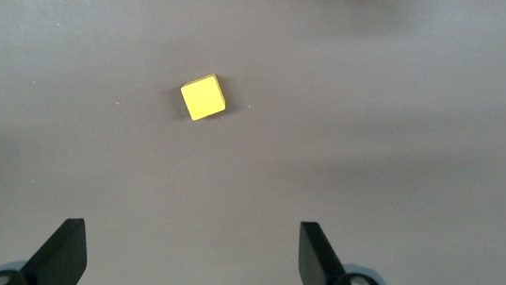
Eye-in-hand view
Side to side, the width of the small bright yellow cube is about five centimetres.
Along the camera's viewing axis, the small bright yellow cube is fifty centimetres out.
